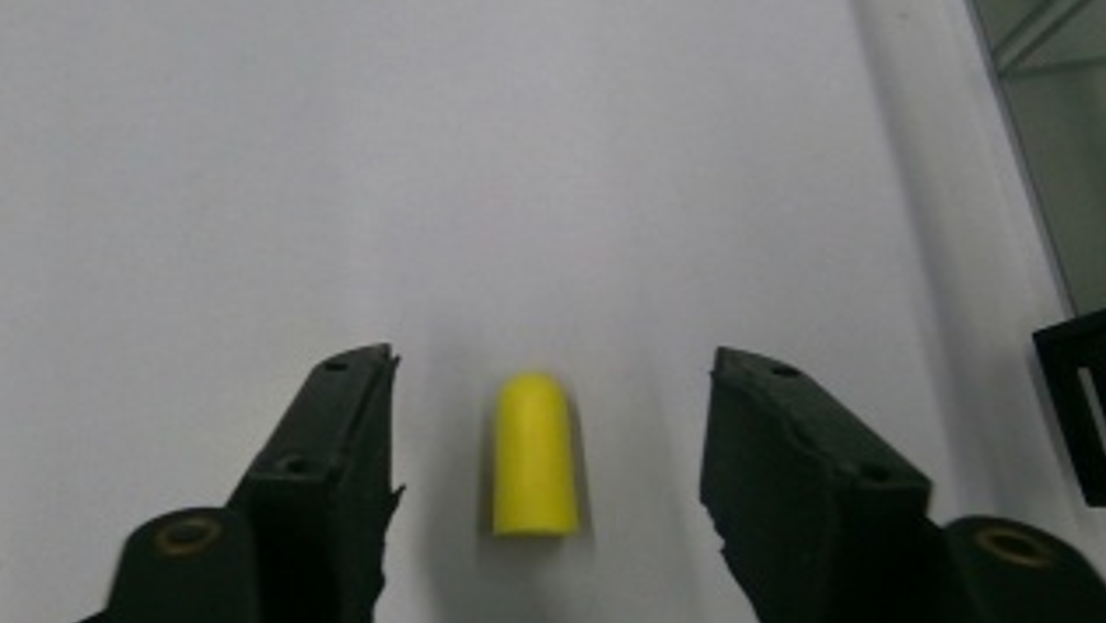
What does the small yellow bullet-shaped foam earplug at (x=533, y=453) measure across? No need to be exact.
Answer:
For the small yellow bullet-shaped foam earplug at (x=533, y=453), the width is 1 centimetre.
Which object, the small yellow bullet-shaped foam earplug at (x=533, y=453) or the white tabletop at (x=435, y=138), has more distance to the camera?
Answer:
Of the small yellow bullet-shaped foam earplug at (x=533, y=453) and the white tabletop at (x=435, y=138), the more remote from the camera is the white tabletop.
